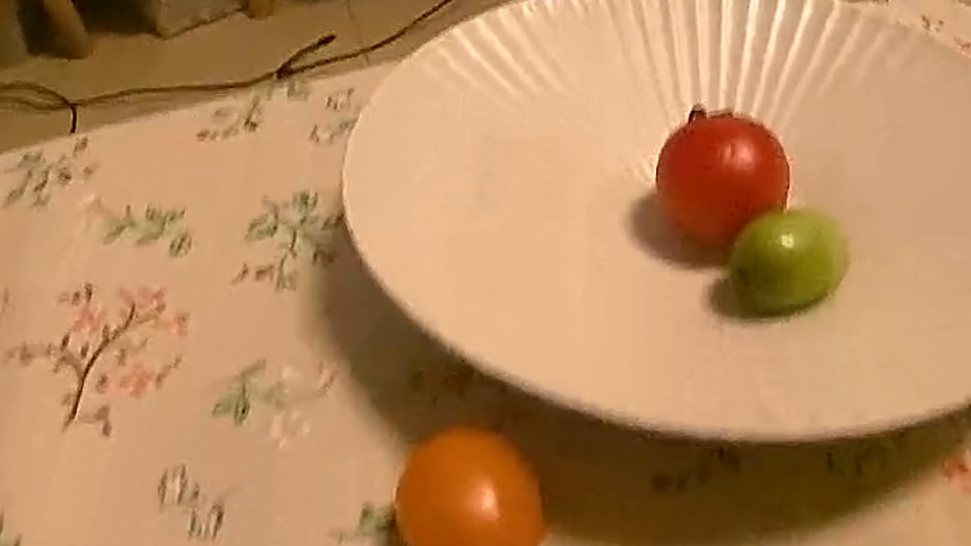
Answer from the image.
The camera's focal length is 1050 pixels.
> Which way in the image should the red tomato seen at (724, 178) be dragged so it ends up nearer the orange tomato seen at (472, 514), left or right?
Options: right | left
left
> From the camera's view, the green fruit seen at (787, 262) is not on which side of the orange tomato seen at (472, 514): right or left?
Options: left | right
left
